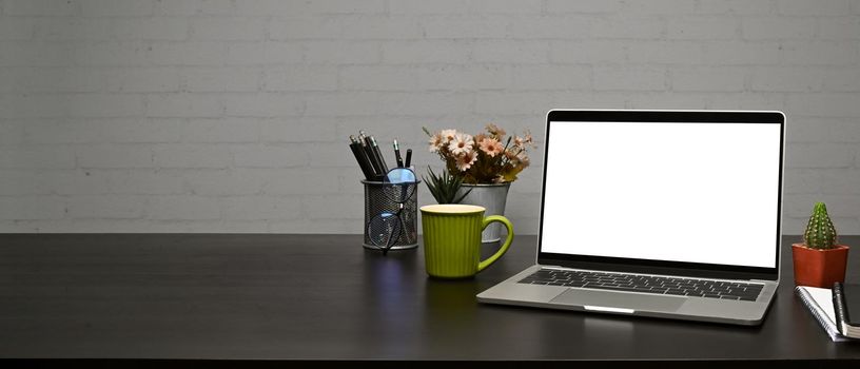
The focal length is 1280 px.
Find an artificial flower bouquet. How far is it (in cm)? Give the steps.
Location: (482, 154)
Edge pixels: (430, 150), (528, 158)
Apparent span = √((528 − 430)² + (158 − 150)²) = 98 px
Actual span ≈ 14.2 cm
Depth = focal length × actual span ÷ apparent span = 1280 × 14.2 ÷ 98 = 185.5 cm
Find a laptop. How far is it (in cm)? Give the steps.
Location: (657, 215)
Edge pixels: (477, 295), (781, 190)
Apparent span = √((781 − 477)² + (295 − 190)²) = 322 px
Actual span ≈ 38.2 cm
Depth = focal length × actual span ÷ apparent span = 1280 × 38.2 ÷ 322 = 151.9 cm
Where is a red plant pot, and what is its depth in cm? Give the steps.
Location: (819, 265)
Edge pixels: (795, 266), (846, 264)
Apparent span = √((846 − 795)² + (266 − 264)²) = 51 px
Actual span ≈ 5.9 cm
Depth = focal length × actual span ÷ apparent span = 1280 × 5.9 ÷ 51 = 148.1 cm
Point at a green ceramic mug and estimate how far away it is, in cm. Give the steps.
Location: (457, 239)
Edge pixels: (424, 244), (512, 233)
Apparent span = √((512 − 424)² + (244 − 233)²) = 89 px
Actual span ≈ 10.7 cm
Depth = focal length × actual span ÷ apparent span = 1280 × 10.7 ÷ 89 = 153.9 cm
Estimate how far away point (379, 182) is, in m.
1.757
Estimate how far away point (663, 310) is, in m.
1.326
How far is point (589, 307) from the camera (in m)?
1.340
